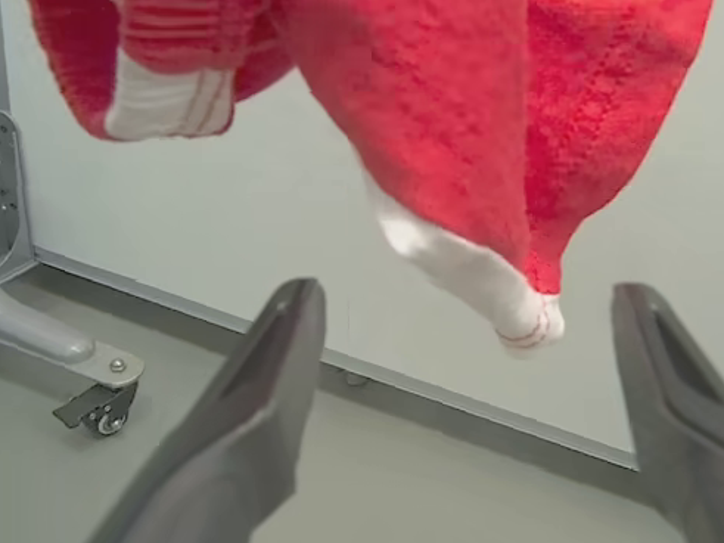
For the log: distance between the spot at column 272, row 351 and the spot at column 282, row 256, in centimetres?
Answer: 66.9
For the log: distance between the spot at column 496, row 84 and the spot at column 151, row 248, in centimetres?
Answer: 74.8
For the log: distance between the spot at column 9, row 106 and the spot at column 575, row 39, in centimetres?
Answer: 78.8
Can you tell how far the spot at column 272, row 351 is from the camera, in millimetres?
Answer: 95
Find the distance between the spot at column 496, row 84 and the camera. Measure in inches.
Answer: 4.6
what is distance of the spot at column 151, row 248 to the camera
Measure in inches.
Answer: 32.4
